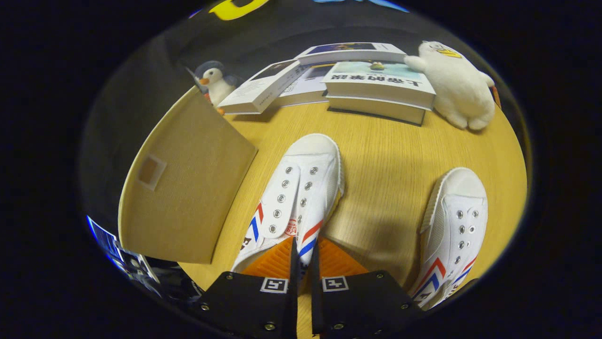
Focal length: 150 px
The range offset of pixel 335,114 beyond the wooden table at 390,155 is 3.0 inches.
From where the picture was taken, the small penguin toy at 215,82 is about 13.4 inches away.
Of the two, pixel 244,107 and pixel 399,139, the one nearest the camera is pixel 399,139.
Looking through the camera, pixel 221,205 is about 8.6 inches away.
For pixel 369,191 versus pixel 295,64, the deeper object is pixel 295,64.
Looking through the camera, pixel 395,114 is about 7.5 inches away.
The 3D distance between pixel 221,205 and the small penguin toy at 215,82 comes to 16.0 inches.
